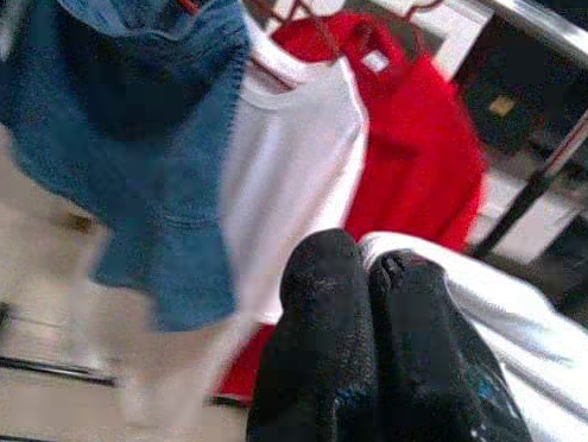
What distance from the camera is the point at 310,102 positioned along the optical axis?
1.624ft

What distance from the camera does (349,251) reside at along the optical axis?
0.281ft

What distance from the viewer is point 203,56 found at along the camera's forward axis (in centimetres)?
40.8

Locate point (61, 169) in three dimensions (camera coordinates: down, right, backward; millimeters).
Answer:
(-62, -280, -592)

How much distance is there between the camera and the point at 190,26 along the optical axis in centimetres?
40.0

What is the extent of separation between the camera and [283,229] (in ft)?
1.754

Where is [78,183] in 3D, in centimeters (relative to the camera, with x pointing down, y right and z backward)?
(-4.5, -25.9, -59.4)

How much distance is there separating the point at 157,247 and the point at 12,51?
26.6 cm

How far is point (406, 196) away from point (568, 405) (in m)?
0.436

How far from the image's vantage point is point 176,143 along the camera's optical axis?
1.539 feet

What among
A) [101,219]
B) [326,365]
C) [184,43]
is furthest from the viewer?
[101,219]

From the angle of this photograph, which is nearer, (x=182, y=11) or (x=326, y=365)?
(x=326, y=365)

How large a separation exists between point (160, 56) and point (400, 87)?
10.02 inches

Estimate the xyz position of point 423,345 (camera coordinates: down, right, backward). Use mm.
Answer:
(17, 18, -65)

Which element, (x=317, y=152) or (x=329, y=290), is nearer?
(x=329, y=290)

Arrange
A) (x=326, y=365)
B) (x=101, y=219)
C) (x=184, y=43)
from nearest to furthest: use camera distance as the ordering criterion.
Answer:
(x=326, y=365), (x=184, y=43), (x=101, y=219)

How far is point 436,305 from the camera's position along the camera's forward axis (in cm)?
7.1

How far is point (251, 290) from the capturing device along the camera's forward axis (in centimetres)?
57.7

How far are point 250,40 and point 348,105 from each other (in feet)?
0.389

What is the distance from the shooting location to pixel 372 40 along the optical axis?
22.02 inches

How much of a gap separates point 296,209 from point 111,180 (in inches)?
8.71

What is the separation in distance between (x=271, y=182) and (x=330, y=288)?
469 mm

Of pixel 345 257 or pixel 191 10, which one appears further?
pixel 191 10
